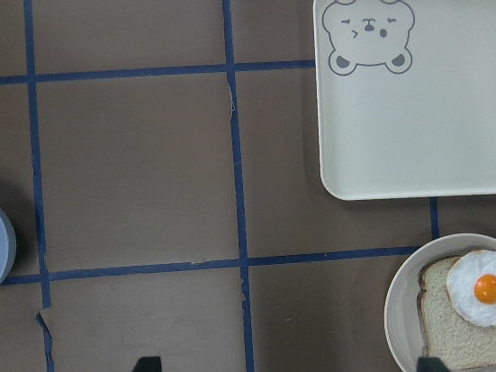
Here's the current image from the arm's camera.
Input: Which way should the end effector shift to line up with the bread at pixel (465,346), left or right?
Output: right
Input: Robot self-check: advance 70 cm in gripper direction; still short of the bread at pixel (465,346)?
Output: no
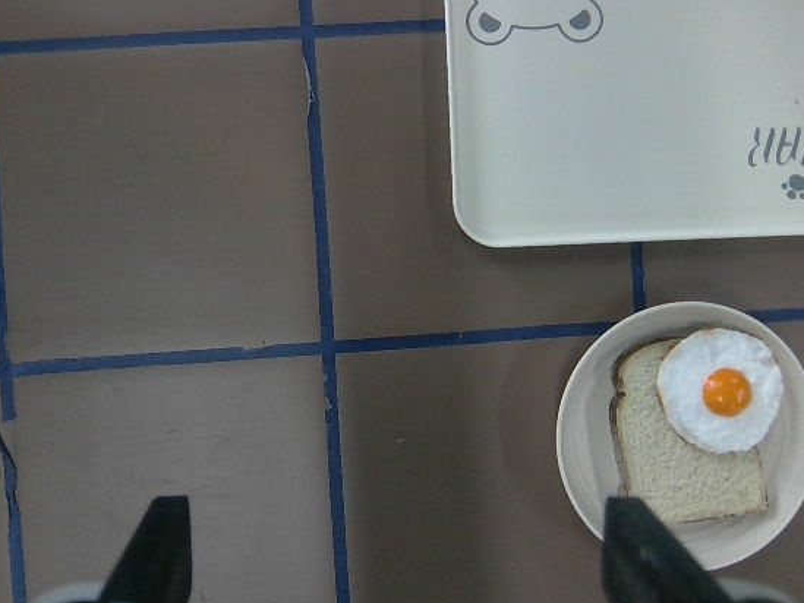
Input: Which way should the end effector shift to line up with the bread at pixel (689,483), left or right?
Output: right
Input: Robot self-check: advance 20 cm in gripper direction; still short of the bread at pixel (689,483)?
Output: yes
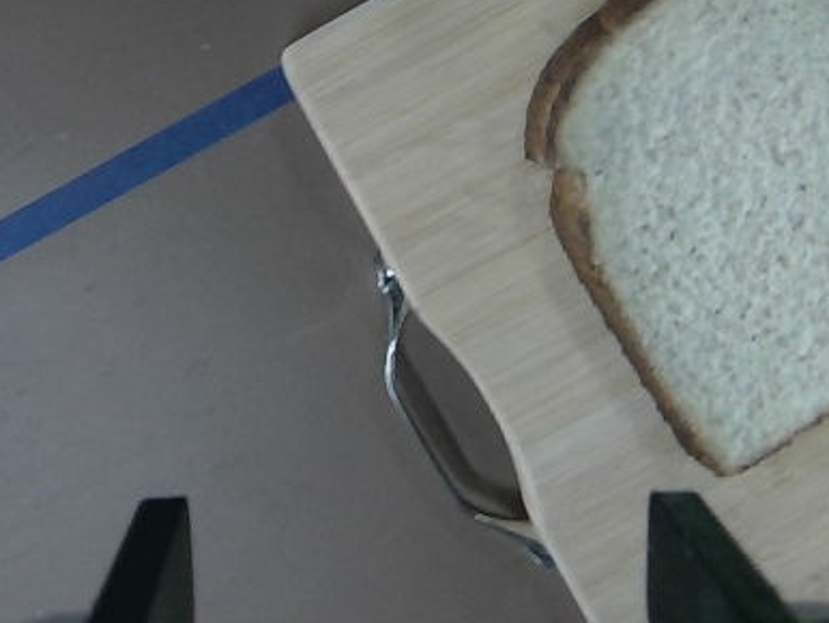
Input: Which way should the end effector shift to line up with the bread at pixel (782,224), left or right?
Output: right
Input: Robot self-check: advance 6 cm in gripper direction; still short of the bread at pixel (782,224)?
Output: yes
